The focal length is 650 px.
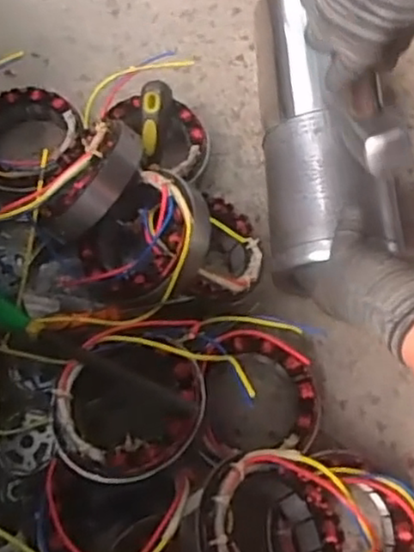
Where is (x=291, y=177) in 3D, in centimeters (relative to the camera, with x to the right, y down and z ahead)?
(7.4, -8.7, 56.5)

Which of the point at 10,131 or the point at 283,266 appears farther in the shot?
the point at 10,131

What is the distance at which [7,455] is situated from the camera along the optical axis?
0.578 m

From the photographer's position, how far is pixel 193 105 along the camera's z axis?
27.66 inches

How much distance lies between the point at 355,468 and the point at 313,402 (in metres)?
0.062

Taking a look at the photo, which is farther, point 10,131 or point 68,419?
point 10,131

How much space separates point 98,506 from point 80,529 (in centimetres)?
2.2

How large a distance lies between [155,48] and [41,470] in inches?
17.95

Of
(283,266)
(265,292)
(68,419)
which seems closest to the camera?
(68,419)

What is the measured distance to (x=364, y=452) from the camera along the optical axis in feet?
1.948

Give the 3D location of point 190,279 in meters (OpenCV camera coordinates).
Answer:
(-0.014, 0.001, 0.561)

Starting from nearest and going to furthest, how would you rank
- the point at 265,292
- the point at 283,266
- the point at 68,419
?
the point at 68,419
the point at 283,266
the point at 265,292

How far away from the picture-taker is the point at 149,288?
0.523 meters

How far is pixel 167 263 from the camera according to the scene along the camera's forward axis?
0.519m

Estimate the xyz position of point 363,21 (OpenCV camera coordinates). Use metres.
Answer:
(0.098, -0.159, 0.390)

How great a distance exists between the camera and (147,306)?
0.537m

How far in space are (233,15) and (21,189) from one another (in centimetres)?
32.9

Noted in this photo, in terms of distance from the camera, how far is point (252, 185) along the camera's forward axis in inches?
26.70

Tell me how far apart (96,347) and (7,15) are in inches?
17.18

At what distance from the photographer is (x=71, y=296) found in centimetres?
58.2

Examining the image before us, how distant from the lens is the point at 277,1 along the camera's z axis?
2.105 feet

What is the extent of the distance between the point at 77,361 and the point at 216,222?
0.174 meters
